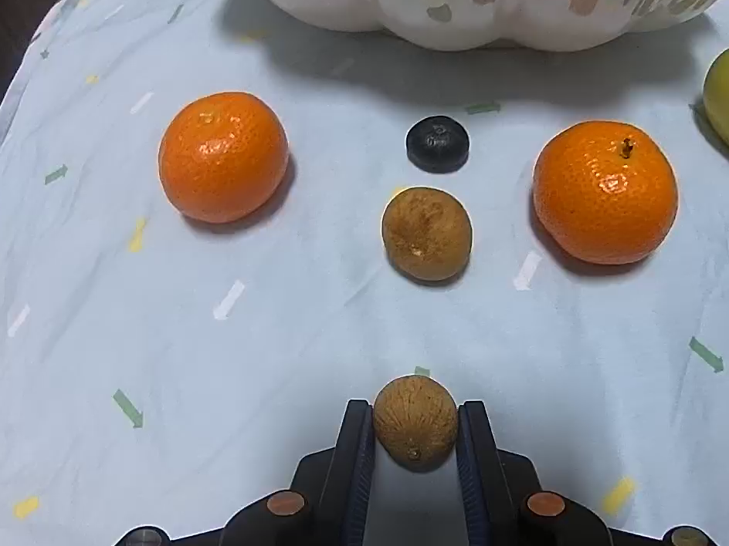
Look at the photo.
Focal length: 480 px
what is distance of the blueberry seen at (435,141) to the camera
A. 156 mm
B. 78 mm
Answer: A
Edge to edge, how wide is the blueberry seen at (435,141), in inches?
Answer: 0.8 in.
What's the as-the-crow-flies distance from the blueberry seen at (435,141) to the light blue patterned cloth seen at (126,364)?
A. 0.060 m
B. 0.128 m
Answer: B
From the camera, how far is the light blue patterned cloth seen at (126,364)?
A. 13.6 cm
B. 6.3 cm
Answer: A
